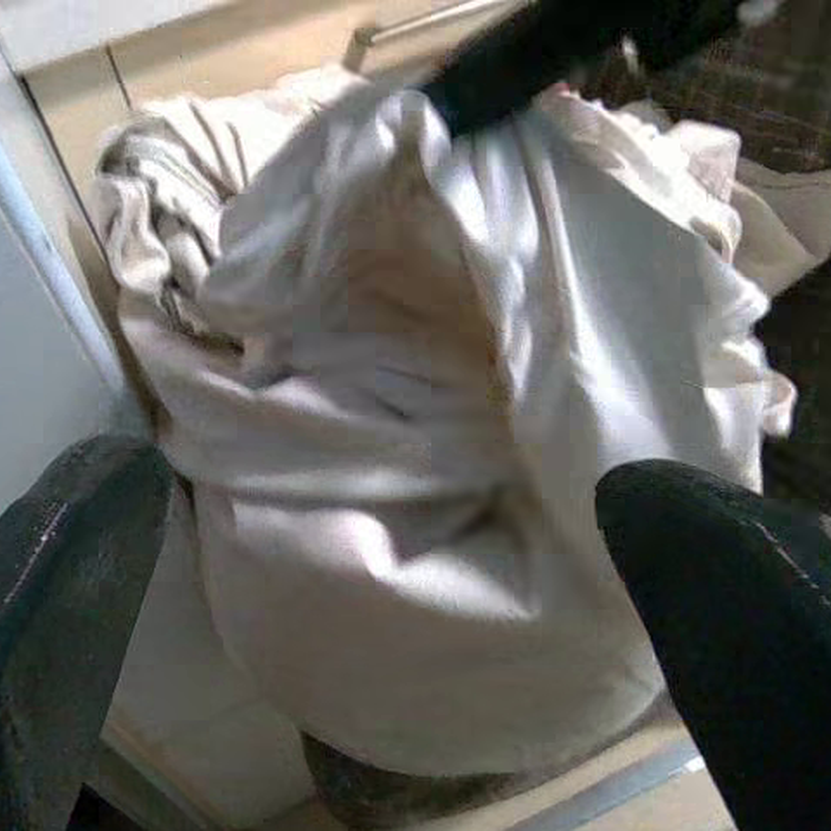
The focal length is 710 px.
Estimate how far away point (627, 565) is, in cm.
9.7
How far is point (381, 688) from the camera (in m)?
0.364
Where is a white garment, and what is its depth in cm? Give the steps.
Position in the image: (411, 373)
Edge pixels: (194, 483), (755, 341)
Apparent span = √((755 - 194)² + (483 - 341)²) = 579 px
True span ≈ 24.8 cm
Distance = focal length × true span / apparent span = 710 × 24.8 / 579 = 30.4 cm
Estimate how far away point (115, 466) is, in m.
0.085
